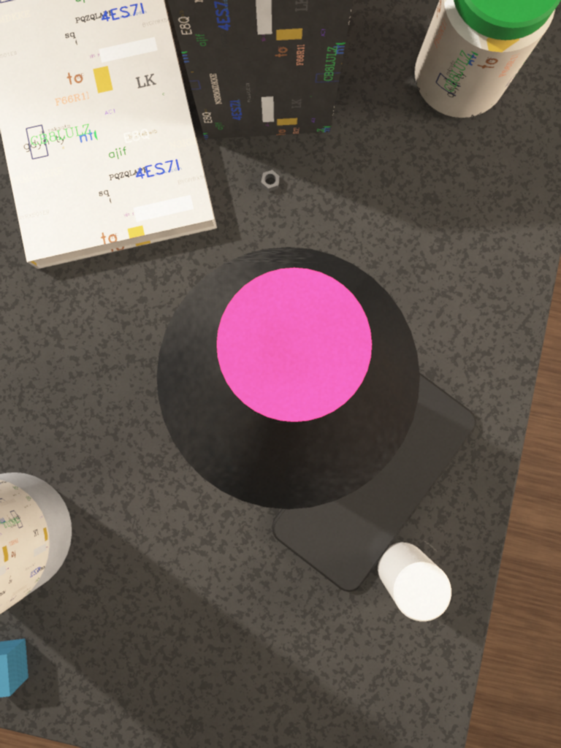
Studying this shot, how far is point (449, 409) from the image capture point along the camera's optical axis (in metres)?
0.41

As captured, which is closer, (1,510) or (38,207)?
(1,510)

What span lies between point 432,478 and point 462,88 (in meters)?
0.28

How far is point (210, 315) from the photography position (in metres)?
0.15

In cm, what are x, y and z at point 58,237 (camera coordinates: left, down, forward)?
(16.2, -10.0, 40.8)

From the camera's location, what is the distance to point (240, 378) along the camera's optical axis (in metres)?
0.11

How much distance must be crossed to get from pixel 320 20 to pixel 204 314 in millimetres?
241

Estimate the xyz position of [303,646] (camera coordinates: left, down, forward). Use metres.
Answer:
(-0.017, 0.197, 0.403)

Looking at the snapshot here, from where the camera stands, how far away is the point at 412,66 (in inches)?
17.29

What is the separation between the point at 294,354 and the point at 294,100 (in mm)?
337

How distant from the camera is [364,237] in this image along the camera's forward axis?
1.404 feet

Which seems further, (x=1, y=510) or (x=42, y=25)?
(x=42, y=25)

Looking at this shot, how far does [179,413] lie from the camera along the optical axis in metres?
0.17

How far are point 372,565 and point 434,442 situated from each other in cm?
10.0

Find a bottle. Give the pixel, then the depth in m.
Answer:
(289, 375), 0.107 m

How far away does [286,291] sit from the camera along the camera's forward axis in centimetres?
10.9

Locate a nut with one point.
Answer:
(272, 175)

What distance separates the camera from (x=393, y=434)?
173 mm
